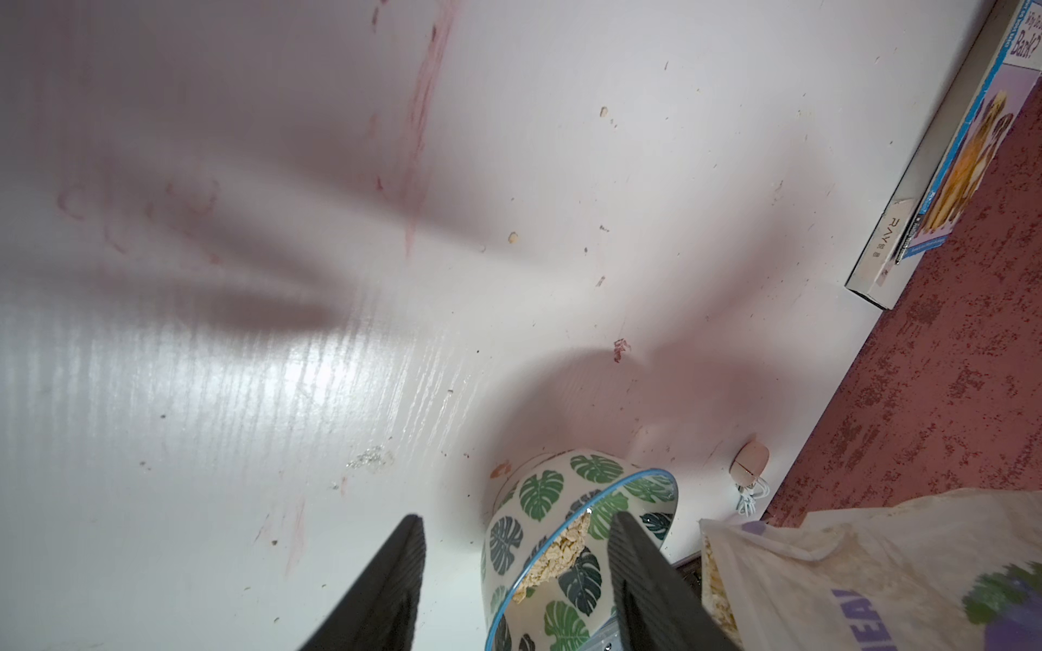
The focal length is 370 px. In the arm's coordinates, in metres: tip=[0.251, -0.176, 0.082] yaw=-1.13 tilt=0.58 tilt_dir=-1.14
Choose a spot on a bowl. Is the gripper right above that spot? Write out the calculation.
Bowl: at (573, 482)
Going straight down, the gripper lands at: (421, 385)
Offset right in the image ≈ 0.049 m
Offset up in the image ≈ -0.044 m
Image right, in the arm's axes = (cos(yaw), sin(yaw)) = (cos(-1.13), sin(-1.13)) = (0.427, -0.904)
Image up, in the arm's axes = (-sin(yaw), cos(yaw)) = (0.904, 0.427)
Move = offset right · image right + offset up · image up = 0.049 · (0.427, -0.904) + (-0.044) · (0.904, 0.427) = (-0.019, -0.063) m
Goal = tip + move = (0.251, -0.176) + (-0.019, -0.063) = (0.232, -0.239) m
Length of the move = √((-0.019)² + (-0.063)²) = 0.066 m
Lined up (within 0.02 m)? 0.066 ≥ 0.02, so no
